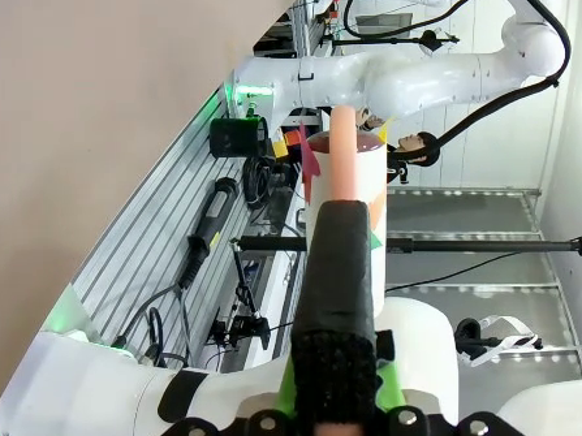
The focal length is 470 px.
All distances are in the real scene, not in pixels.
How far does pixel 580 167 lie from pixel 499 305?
1300 mm

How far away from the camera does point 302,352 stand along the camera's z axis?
0.334 ft

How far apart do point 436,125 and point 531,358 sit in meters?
2.176

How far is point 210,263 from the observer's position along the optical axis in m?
0.892

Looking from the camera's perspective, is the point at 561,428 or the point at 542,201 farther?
the point at 542,201

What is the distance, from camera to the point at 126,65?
1.108 ft

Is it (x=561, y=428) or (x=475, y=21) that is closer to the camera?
(x=561, y=428)

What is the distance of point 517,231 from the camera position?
400.2 centimetres

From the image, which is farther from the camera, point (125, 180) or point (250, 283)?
point (250, 283)

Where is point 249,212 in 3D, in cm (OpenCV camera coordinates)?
(-10.1, -1.2, 113.8)

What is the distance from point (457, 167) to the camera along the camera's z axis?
431.2cm

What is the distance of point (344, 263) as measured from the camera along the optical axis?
124 mm

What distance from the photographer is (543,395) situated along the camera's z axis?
11.71 inches

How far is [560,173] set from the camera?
12.116 ft

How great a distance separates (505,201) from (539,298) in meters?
1.392

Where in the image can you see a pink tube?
(343, 152)

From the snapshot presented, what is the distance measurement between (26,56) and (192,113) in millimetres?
247

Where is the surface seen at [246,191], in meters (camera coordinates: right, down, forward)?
(-0.103, -0.061, 1.096)
